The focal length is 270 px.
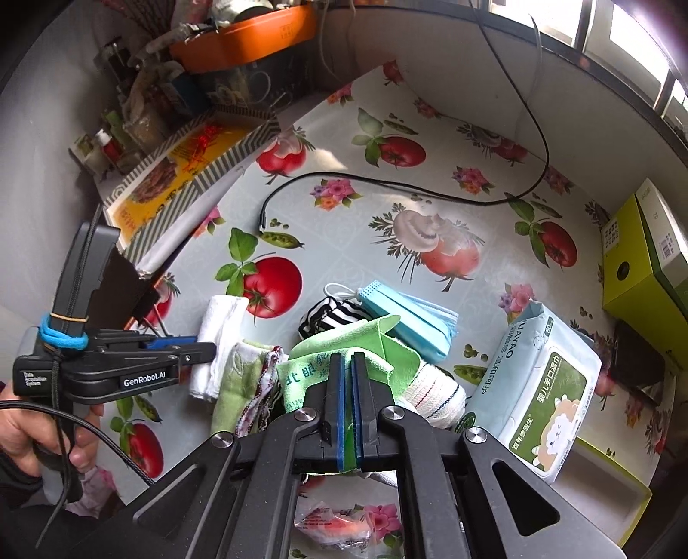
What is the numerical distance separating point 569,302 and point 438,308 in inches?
6.98

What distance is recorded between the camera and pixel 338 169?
317 mm

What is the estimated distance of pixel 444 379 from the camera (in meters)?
0.176

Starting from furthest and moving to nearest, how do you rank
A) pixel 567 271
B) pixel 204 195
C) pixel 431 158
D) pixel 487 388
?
pixel 204 195 > pixel 431 158 > pixel 567 271 > pixel 487 388

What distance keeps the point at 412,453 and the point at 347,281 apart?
0.203 metres

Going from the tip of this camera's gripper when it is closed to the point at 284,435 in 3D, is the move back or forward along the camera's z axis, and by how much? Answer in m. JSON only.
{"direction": "back", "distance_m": 0.060}

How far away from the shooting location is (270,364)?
0.636 feet

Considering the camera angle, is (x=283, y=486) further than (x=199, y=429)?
No

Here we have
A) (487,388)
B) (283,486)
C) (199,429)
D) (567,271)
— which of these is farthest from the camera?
(567,271)

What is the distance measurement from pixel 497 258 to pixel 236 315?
0.274m

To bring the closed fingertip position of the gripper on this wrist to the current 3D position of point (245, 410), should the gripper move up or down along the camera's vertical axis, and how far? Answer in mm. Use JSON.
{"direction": "down", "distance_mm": 54}

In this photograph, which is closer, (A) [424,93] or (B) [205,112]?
(A) [424,93]

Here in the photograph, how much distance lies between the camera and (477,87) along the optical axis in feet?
0.892

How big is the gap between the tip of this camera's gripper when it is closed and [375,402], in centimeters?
4.0

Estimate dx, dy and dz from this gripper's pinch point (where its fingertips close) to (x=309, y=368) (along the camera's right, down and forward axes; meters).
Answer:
(-0.021, 0.007, 0.016)

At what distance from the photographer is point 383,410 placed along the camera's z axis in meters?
0.080

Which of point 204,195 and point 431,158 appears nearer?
point 431,158

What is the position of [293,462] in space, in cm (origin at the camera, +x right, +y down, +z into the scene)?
(-1.5, 5.0, 6.5)

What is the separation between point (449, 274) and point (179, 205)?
366mm

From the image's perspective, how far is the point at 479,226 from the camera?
0.875 ft

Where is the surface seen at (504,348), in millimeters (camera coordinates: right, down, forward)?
(135, 47, 189)

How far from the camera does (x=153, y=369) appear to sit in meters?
0.125

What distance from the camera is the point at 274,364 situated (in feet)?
0.640

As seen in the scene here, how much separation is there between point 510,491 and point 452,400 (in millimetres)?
123

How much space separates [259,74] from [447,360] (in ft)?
1.709

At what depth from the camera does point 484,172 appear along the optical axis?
0.302 m

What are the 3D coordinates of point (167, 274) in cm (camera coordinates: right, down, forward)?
(-22.4, -2.2, 28.3)
